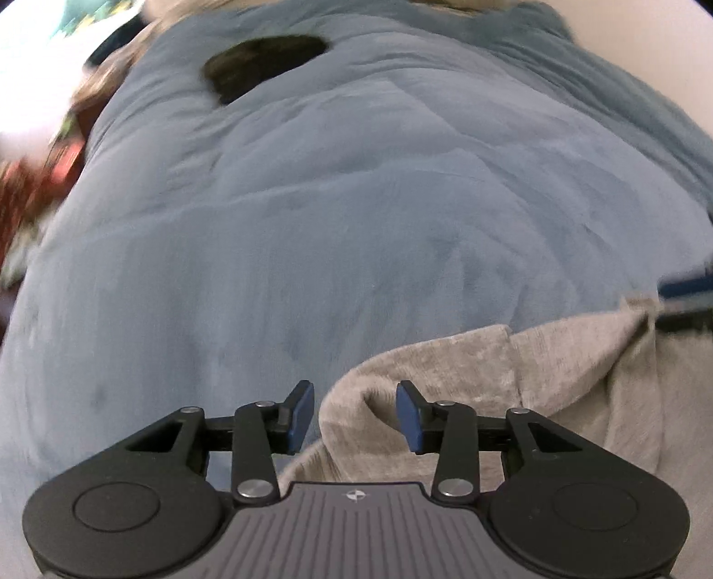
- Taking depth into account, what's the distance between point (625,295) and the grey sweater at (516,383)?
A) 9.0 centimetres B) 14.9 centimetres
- B)
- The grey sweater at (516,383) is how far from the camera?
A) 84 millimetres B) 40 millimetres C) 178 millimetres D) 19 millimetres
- C)
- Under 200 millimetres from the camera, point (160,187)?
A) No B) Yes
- A)
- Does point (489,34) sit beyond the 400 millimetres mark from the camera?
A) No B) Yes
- B)
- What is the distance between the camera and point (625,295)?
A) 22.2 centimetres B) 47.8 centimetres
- A)
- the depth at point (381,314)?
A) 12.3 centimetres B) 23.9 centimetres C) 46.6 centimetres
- B)
